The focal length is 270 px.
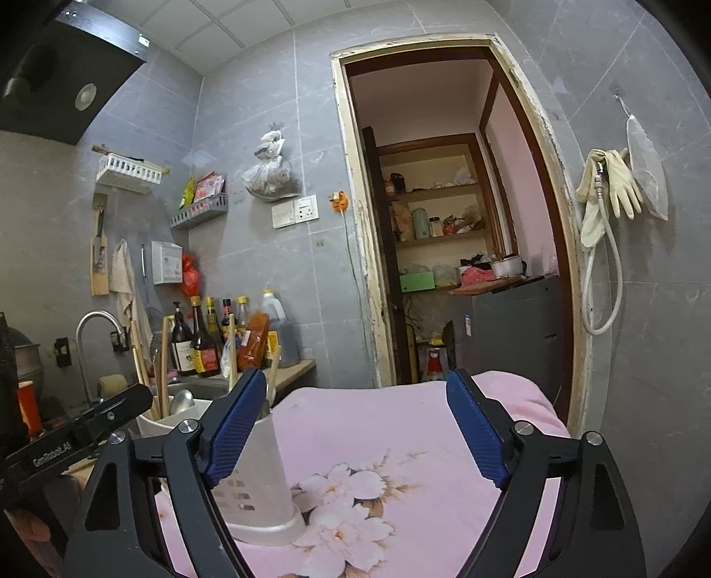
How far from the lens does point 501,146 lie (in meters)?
1.43

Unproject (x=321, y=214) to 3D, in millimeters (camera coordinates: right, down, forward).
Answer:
(-103, -274, 871)

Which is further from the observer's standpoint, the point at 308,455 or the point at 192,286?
the point at 192,286

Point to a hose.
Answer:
(617, 270)

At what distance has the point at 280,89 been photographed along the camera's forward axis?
0.89 metres

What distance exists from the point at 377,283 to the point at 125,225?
3.041 feet

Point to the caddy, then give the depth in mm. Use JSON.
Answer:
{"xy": [262, 480], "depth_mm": 172}

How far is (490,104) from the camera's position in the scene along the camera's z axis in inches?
50.88

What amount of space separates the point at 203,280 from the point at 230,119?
0.74 metres

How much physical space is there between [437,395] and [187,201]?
1.08 meters

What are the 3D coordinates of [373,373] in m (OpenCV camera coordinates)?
(0.068, 0.247, 0.861)

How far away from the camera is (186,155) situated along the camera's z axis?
997 millimetres

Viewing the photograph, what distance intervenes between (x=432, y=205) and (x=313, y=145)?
1452mm

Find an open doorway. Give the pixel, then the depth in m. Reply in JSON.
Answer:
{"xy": [445, 245], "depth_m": 2.047}

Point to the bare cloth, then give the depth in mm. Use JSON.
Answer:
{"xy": [400, 427], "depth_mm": 370}

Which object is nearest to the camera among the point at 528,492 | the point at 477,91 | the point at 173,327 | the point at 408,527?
the point at 528,492

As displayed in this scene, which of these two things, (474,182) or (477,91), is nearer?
(477,91)

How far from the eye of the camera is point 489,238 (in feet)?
6.25

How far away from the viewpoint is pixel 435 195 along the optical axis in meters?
2.03

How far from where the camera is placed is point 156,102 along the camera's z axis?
74.8 cm

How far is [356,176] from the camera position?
0.84 metres
